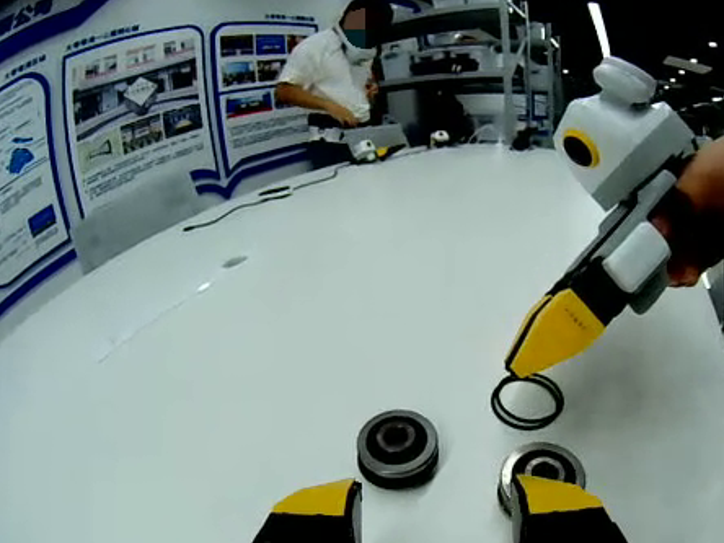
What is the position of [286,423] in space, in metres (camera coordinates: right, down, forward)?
(-0.052, 0.094, 0.204)

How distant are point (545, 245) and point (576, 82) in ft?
15.493

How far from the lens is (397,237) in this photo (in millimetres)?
469

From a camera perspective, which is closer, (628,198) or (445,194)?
(628,198)

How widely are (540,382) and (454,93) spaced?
297.3cm

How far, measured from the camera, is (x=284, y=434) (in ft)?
0.638

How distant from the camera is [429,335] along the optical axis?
0.262 metres

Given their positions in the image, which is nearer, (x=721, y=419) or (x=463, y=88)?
(x=721, y=419)

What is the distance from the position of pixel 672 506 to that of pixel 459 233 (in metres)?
0.403

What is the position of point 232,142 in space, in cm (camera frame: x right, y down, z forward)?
(-92.1, -90.0, 217.0)

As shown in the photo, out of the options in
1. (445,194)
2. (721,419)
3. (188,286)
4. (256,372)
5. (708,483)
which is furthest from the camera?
(445,194)

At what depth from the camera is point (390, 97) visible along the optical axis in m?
3.088

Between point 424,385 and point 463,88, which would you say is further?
point 463,88

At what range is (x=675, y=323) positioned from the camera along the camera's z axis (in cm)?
20.8

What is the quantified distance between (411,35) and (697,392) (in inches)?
126.23

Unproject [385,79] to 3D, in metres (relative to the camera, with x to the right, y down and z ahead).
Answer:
(0.121, -1.644, 2.623)

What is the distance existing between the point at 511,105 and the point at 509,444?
2399mm

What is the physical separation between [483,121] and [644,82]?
264.3 cm

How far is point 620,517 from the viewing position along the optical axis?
9.7 cm

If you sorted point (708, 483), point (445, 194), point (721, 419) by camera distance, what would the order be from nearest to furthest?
point (708, 483) → point (721, 419) → point (445, 194)

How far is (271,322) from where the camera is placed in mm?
320

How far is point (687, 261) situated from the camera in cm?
13.0

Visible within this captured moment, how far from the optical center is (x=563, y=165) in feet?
3.151
